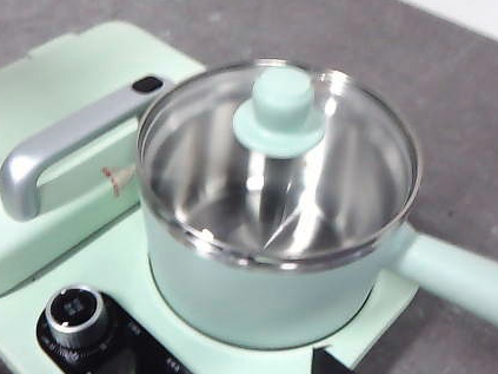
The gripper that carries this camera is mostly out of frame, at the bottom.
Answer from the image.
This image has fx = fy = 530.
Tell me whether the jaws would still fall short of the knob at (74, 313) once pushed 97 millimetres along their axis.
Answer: yes
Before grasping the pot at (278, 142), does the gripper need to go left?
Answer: no
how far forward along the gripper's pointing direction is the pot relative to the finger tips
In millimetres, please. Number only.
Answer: 171
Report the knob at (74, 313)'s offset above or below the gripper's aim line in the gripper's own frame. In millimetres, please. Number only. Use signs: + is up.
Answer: -80
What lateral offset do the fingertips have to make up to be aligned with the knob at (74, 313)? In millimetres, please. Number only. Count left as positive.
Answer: +86
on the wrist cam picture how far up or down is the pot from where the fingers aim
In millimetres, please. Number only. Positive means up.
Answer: +20
